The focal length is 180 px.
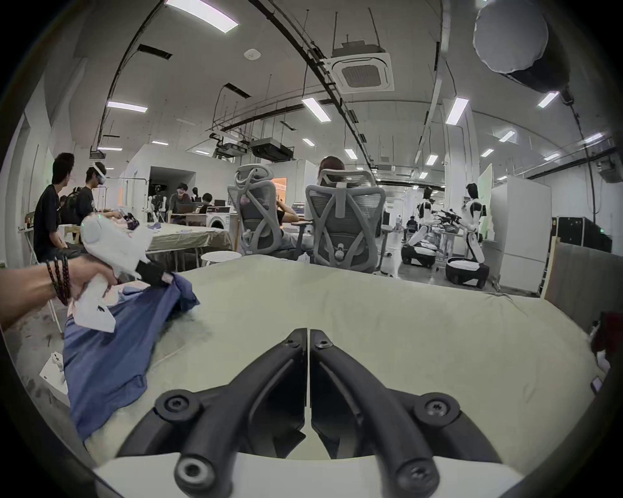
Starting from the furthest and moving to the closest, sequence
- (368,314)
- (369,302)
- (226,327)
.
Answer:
1. (369,302)
2. (368,314)
3. (226,327)

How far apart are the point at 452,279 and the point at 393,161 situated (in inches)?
263.92

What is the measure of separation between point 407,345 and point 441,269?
3.42 metres

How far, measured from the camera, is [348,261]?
117.1 centimetres

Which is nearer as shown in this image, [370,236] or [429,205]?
[370,236]

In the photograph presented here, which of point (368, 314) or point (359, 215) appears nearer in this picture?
point (368, 314)

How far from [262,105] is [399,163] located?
6.09m

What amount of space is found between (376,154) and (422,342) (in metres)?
8.64

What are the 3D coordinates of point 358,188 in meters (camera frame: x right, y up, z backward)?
(0.259, 0.338, -0.970)

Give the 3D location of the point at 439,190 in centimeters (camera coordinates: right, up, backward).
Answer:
(531.9, 244.7, -625.3)

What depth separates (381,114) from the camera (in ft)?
17.25

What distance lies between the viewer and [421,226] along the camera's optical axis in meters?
3.12

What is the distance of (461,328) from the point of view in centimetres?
41.0

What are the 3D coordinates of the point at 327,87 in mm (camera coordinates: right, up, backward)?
(322, 3375, -2859)

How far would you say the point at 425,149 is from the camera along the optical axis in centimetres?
560.8

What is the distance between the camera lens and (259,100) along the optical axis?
4.89 m

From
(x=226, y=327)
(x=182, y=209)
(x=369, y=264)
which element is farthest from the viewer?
(x=182, y=209)

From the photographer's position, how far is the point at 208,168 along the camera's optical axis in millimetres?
5978

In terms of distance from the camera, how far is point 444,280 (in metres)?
2.32

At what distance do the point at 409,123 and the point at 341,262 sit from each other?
704.5 cm

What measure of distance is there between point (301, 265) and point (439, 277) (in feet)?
8.45

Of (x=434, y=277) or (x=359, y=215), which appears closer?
(x=359, y=215)

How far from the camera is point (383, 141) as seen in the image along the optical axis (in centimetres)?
675.4
